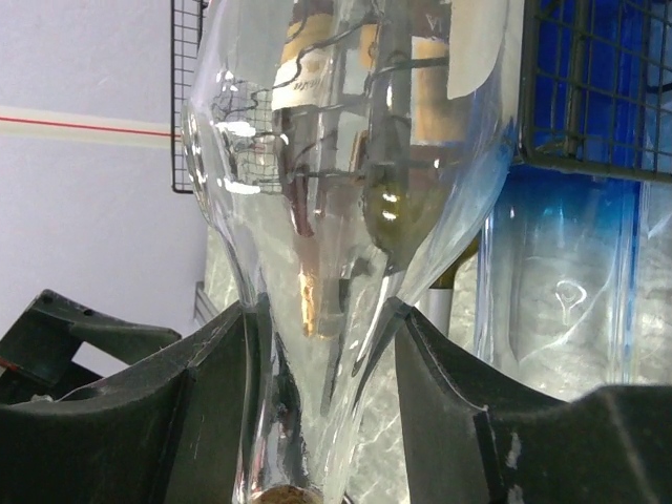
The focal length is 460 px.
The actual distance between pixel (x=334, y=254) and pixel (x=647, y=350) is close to 19.3 cm.
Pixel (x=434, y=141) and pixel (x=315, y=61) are 3.3 cm apart.
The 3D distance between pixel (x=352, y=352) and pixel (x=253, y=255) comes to 3.6 cm.
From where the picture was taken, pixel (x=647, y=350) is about 21.9 cm away.
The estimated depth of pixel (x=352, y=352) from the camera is 11.9 cm.
